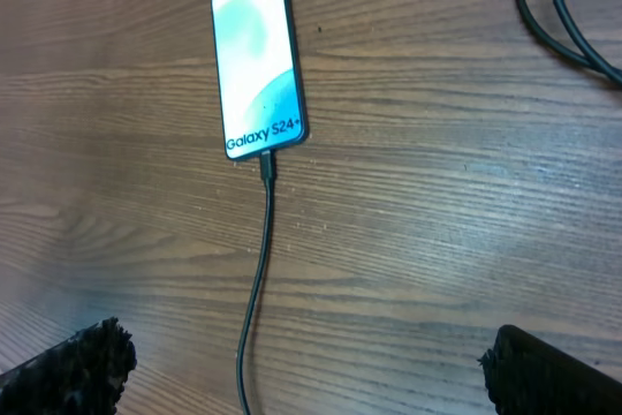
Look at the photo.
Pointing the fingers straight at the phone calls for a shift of four centimetres left and three centimetres up.
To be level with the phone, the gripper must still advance twenty-four centimetres.
